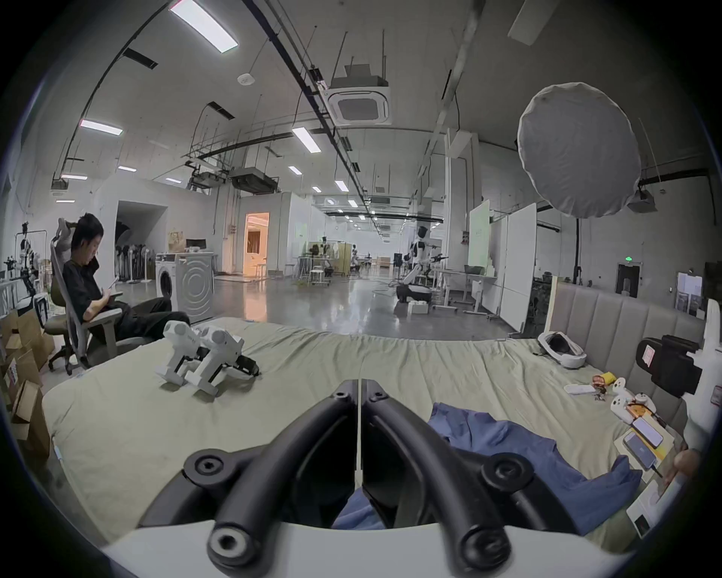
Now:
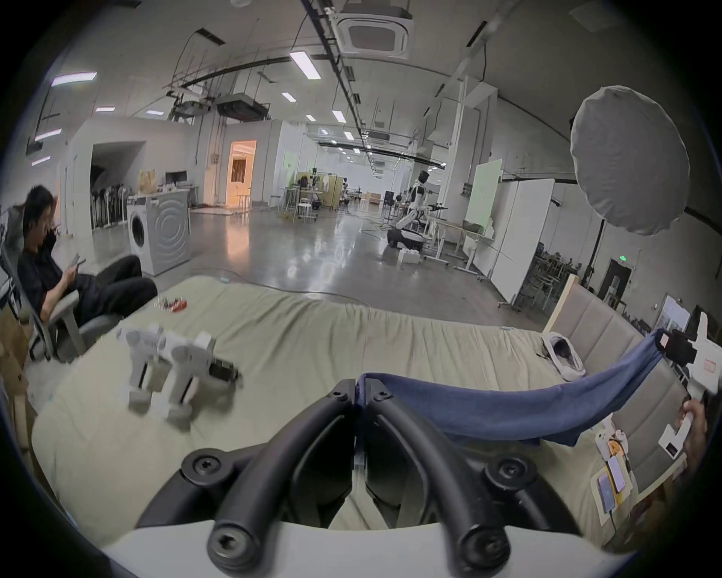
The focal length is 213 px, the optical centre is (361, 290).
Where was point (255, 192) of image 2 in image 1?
[270, 262]
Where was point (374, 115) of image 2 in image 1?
[374, 181]
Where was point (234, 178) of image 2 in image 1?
[249, 249]
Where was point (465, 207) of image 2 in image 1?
[466, 253]
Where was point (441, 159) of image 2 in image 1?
[440, 214]
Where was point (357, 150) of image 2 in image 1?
[362, 217]
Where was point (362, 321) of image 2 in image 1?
[363, 342]
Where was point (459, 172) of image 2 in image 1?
[457, 221]
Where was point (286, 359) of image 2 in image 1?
[298, 364]
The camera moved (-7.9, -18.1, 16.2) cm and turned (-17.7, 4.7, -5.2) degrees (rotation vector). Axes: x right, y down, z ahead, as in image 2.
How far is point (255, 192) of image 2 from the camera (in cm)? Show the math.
Same point in image 1: (270, 262)
Lens distortion: too large to triangulate
Depth ≈ 567.4 cm
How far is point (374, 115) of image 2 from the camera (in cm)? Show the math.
Same point in image 1: (374, 181)
Lens distortion: too large to triangulate
Depth ≈ 538.2 cm
